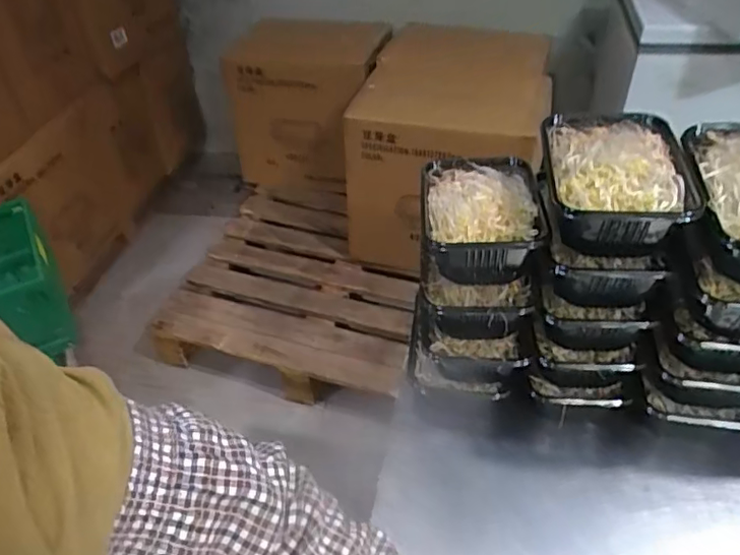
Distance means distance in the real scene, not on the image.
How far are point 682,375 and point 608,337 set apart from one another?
3.69 inches

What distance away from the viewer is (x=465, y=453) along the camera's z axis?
69.4 centimetres

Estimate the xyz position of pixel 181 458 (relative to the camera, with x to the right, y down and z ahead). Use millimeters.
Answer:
(-95, 91, 288)

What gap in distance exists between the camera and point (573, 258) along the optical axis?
59.9 centimetres

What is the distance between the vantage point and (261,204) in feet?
7.333

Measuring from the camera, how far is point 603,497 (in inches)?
25.75

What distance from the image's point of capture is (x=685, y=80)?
165.3cm

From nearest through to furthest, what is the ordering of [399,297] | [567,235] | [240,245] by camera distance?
1. [567,235]
2. [399,297]
3. [240,245]

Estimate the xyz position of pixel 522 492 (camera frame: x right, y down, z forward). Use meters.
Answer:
(0.169, 0.239, 0.665)

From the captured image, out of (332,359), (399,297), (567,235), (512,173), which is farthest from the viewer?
(399,297)

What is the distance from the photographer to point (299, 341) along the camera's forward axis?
1.676 meters

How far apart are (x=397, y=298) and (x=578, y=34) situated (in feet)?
4.487

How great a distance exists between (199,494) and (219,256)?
1800 millimetres

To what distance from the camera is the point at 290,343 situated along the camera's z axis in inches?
65.99

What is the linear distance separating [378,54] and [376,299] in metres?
0.780

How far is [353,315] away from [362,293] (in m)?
0.109

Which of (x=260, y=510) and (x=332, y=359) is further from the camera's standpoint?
(x=332, y=359)

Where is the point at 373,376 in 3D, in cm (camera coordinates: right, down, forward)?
(0.8, 26.3, 156.0)

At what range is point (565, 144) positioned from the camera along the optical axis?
0.614 m

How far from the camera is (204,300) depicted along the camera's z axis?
187.0cm

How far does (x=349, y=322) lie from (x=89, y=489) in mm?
1549

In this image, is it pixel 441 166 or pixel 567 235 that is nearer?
pixel 567 235
